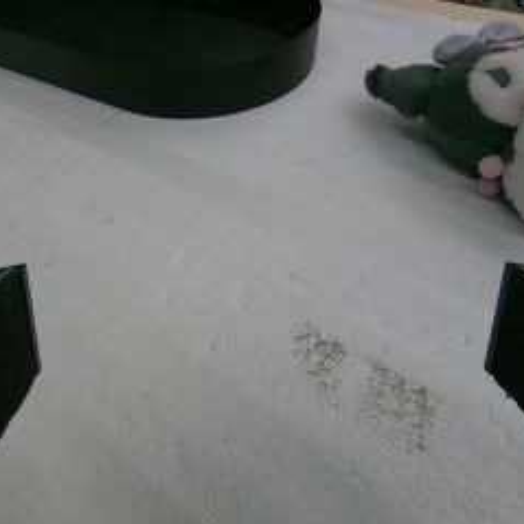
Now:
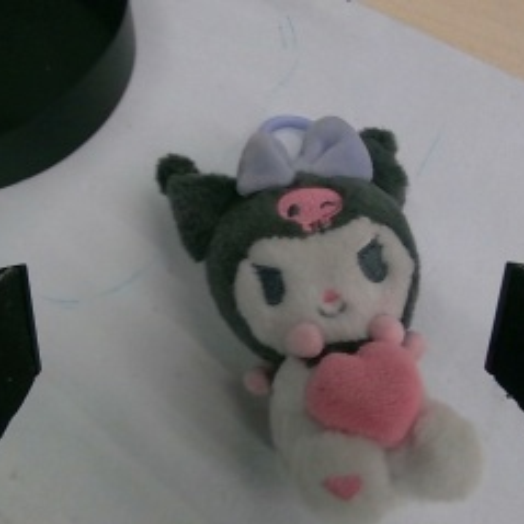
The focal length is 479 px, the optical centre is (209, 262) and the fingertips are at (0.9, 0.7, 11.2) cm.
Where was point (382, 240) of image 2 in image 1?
out of view
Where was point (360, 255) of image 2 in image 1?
out of view
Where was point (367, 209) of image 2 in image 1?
out of view
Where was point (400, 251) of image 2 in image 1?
out of view
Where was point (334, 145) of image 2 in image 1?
[505, 30]
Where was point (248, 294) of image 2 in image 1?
[484, 86]
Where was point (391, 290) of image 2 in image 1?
out of view
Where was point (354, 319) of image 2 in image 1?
out of view
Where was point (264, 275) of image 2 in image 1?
[492, 74]
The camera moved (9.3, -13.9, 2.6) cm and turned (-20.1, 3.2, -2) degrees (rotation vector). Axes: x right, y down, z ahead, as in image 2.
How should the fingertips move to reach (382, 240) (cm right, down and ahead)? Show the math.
Match in image 1: out of view, so can't triangulate
Estimated depth ≈ 13.4 cm
Right of the camera = (x - centre x) × depth / focal length = (382 - 209) × 13.4 / 479 = 4.8 cm
Down from the camera = (y - centre y) × depth / focal length = (240 - 262) × 13.4 / 479 = -0.6 cm
Offset = (right, down, depth) - fingertips = (4.8, -0.6, 13.4) - (0.9, 0.7, 11.2) = (3.9, -1.3, 2.2) cm
Between the fingers? no
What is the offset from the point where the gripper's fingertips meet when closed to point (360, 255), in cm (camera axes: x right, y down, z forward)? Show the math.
Match in image 1: out of view, so can't triangulate
Estimated depth ≈ 13.2 cm
Right of the camera = (x - centre x) × depth / focal length = (360 - 209) × 13.2 / 479 = 4.2 cm
Down from the camera = (y - centre y) × depth / focal length = (255 - 262) × 13.2 / 479 = -0.2 cm
Offset = (right, down, depth) - fingertips = (4.2, -0.2, 13.2) - (0.9, 0.7, 11.2) = (3.3, -0.9, 2.0) cm
Between the fingers? no
